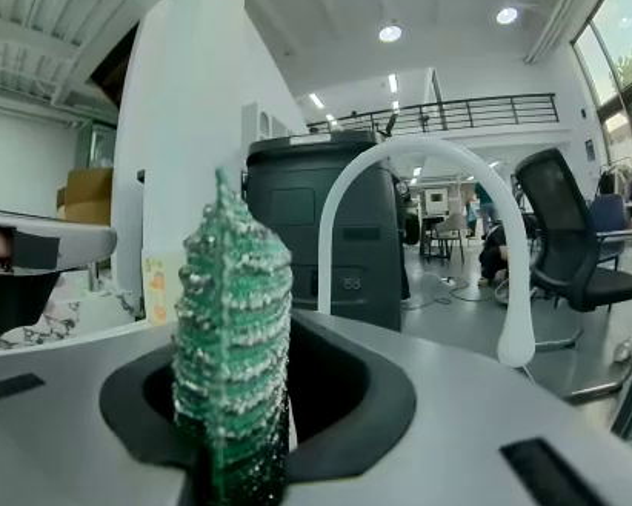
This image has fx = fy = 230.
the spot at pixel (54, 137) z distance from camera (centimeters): 168.5
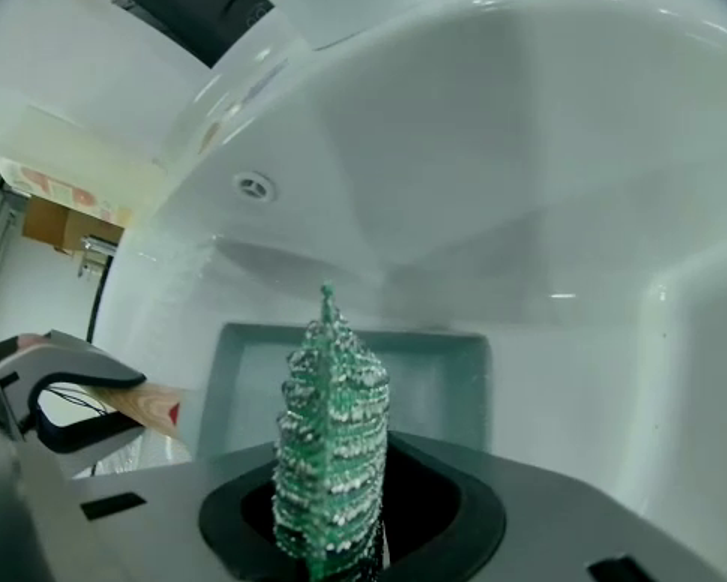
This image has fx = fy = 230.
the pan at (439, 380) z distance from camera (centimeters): 15.6
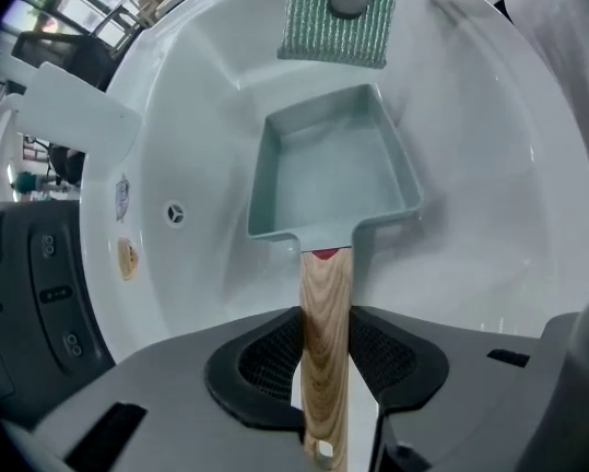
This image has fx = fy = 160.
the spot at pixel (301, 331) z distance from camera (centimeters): 9.8
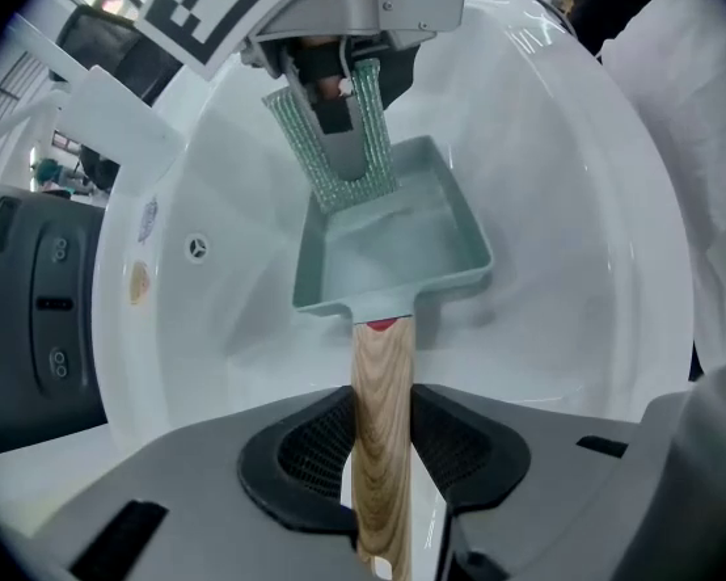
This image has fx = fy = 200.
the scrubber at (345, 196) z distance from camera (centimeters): 17.2
